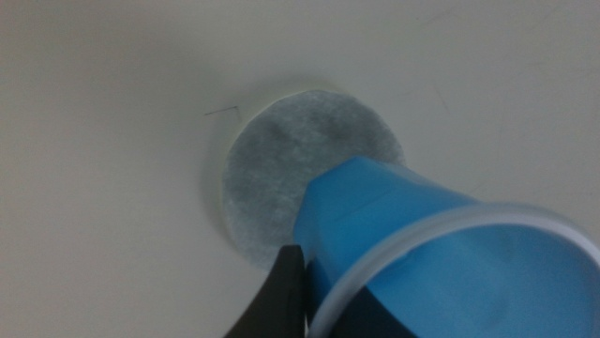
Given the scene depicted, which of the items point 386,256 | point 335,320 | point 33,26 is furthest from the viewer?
point 33,26

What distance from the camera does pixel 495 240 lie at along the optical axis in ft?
0.612

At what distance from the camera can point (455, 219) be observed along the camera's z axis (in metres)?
0.180

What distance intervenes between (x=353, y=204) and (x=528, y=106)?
136mm

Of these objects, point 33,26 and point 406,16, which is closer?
point 33,26

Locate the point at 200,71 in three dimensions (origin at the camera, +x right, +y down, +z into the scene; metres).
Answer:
(-0.047, -0.046, 0.201)

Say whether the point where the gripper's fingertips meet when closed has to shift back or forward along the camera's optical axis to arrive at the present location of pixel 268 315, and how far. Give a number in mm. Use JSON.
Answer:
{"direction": "back", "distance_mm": 37}

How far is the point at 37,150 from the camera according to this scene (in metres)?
0.185

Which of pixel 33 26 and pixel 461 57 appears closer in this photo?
pixel 33 26

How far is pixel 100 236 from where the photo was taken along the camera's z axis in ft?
0.639

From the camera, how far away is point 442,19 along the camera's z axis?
0.225 meters

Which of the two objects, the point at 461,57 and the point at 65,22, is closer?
the point at 65,22

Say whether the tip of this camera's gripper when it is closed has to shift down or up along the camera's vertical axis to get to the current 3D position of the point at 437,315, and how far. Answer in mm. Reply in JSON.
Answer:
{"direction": "down", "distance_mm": 24}

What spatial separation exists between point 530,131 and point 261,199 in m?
0.161

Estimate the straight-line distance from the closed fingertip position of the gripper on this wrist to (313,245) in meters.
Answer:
0.040

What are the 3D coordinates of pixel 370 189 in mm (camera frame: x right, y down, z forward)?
(31, 9, 184)

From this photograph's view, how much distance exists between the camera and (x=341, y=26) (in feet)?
0.701

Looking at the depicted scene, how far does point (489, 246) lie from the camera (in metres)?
0.182

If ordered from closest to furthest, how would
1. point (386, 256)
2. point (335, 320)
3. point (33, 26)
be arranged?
point (335, 320) → point (386, 256) → point (33, 26)

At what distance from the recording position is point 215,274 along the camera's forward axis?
20.8 centimetres

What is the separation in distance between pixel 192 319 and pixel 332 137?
11.1 cm

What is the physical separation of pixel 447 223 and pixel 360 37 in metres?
0.103

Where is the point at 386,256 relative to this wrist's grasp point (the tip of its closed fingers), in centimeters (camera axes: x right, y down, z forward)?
(2.8, 0.1, 3.8)

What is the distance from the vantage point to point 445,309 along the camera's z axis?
16.1 cm

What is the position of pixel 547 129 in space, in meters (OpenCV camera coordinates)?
(0.143, -0.023, 0.246)

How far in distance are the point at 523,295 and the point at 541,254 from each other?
0.033m
